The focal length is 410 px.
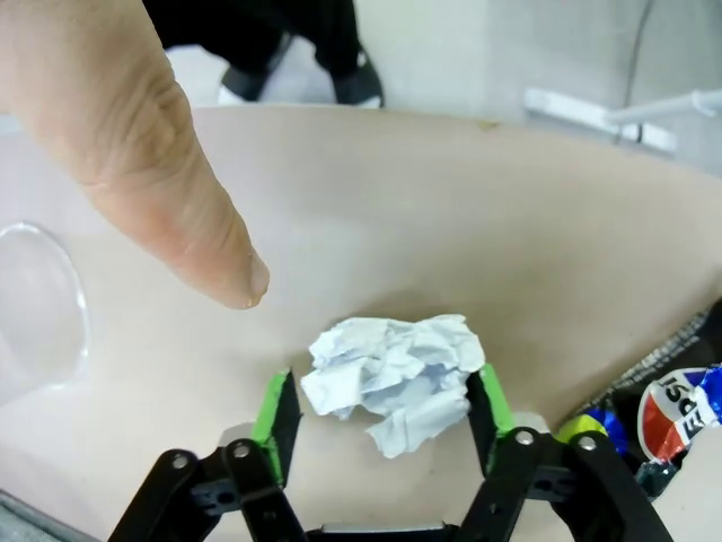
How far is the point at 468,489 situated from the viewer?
0.546 feet

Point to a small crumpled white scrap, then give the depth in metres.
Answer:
(388,378), 0.127 metres

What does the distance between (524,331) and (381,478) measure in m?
0.088

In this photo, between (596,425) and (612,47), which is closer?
(596,425)

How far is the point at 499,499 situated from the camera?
0.077 meters

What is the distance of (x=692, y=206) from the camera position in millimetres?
129

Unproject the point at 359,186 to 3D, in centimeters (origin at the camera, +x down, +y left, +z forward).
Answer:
(-3.2, 0.0, 14.2)

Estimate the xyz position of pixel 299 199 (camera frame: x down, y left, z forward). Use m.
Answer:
(-0.029, 0.021, 0.144)

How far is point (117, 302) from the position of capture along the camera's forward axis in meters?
0.161

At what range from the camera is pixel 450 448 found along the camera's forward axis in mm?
162

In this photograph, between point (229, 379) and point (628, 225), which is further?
point (229, 379)

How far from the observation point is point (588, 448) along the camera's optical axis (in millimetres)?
89

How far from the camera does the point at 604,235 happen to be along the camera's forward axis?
137mm

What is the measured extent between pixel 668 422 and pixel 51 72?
0.202m

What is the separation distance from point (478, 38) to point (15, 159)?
2.127ft

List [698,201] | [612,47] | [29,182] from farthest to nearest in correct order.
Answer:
[612,47]
[29,182]
[698,201]

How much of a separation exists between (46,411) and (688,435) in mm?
311

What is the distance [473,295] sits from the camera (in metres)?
0.147
